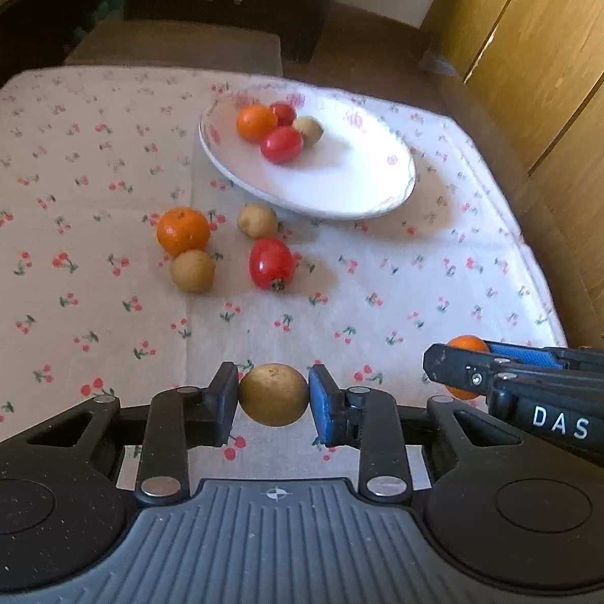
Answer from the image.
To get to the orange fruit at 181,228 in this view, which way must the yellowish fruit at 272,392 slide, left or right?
left

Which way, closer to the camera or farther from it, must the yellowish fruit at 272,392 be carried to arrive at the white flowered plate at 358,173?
farther

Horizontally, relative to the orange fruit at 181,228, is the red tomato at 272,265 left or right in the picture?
right

